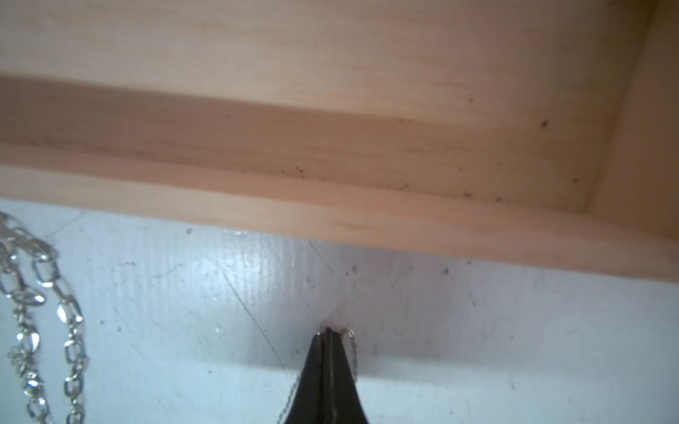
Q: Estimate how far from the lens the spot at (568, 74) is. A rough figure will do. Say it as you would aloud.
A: seven centimetres
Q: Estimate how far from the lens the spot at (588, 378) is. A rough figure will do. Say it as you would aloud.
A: ten centimetres
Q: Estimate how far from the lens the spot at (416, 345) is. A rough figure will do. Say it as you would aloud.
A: ten centimetres
